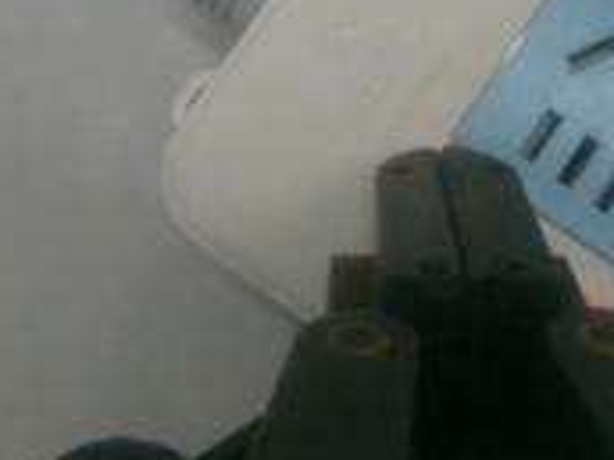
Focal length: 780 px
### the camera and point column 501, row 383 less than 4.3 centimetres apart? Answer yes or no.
No

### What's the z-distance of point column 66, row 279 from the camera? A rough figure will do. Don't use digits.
Fifteen centimetres

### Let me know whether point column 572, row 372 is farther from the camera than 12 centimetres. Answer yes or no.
No

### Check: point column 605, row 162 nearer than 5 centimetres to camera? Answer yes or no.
No

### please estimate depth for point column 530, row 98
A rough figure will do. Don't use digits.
Eleven centimetres

